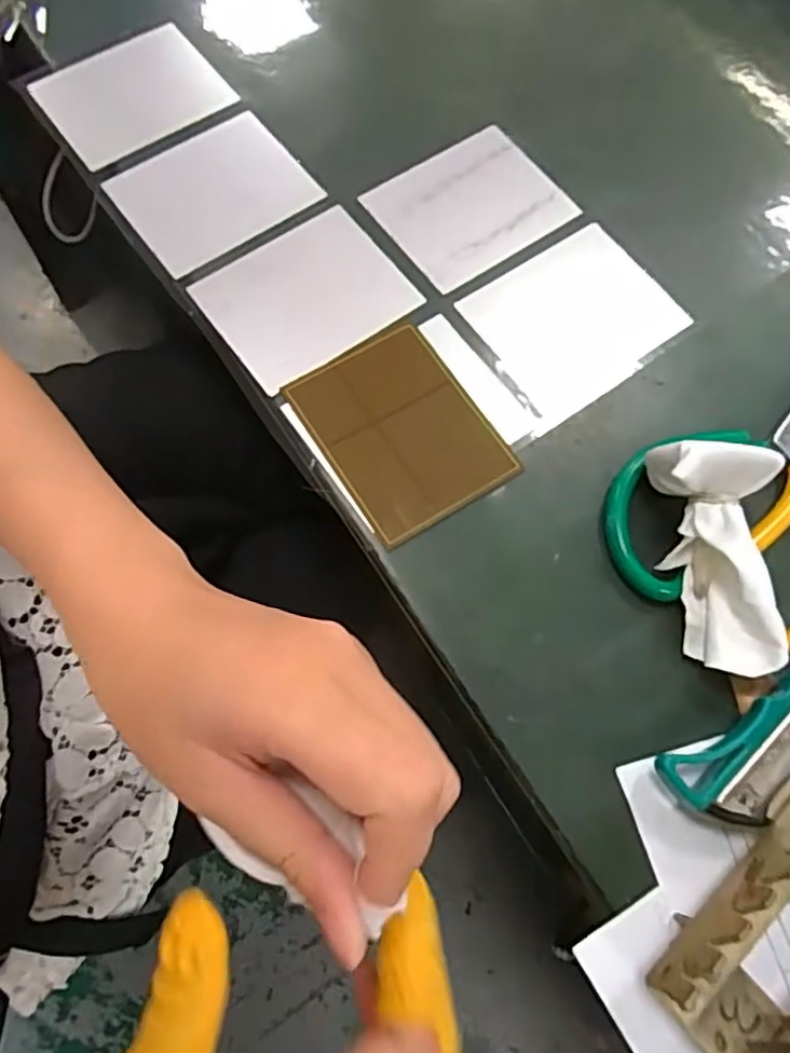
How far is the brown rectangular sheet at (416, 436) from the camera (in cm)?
33.3
